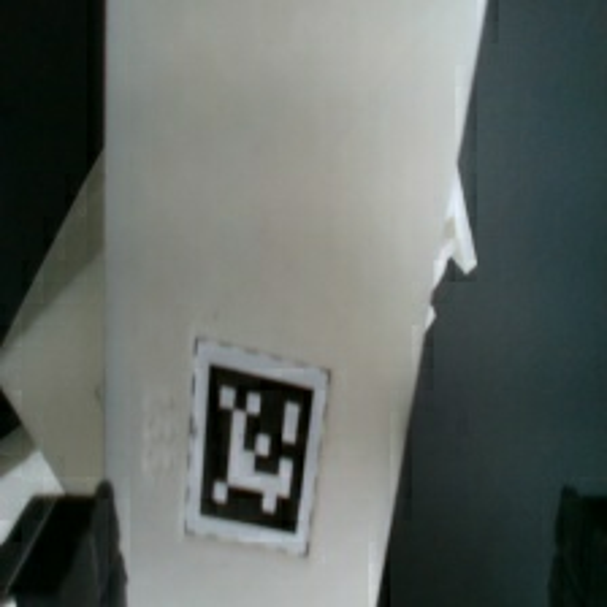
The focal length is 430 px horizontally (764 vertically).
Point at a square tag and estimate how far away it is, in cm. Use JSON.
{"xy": [256, 432], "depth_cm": 8.6}
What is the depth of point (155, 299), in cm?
7.7
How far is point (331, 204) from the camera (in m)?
0.080
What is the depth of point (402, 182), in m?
0.081
